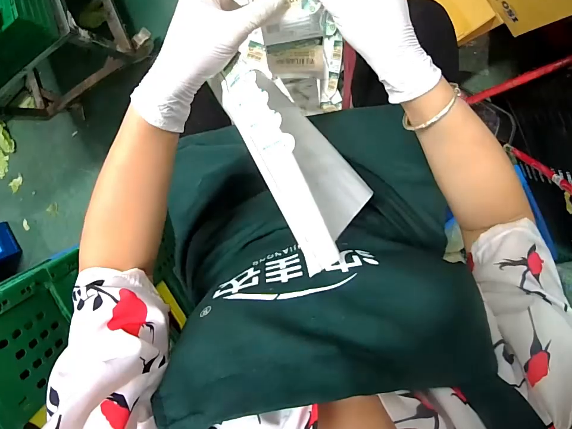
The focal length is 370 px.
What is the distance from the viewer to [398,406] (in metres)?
0.198

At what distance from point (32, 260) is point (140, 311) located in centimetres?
137.1

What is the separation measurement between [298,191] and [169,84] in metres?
0.130

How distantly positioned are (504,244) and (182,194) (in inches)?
18.07

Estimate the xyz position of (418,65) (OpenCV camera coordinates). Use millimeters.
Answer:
(107, -113, 258)

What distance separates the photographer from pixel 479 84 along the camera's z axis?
987 mm

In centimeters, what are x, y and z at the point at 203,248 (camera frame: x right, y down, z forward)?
(-12.0, 5.2, 53.2)

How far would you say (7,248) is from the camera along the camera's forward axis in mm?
1198

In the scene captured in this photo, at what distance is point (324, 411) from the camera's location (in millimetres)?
219

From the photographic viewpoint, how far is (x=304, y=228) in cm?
25.9

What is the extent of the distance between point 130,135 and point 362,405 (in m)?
0.275

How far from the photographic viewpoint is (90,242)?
1.060ft

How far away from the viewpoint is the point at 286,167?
263 mm

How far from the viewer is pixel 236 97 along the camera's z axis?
0.277 meters

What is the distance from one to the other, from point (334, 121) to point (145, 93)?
0.964 feet

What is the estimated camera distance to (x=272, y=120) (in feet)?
0.879

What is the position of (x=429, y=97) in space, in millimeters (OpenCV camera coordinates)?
(121, -92, 276)
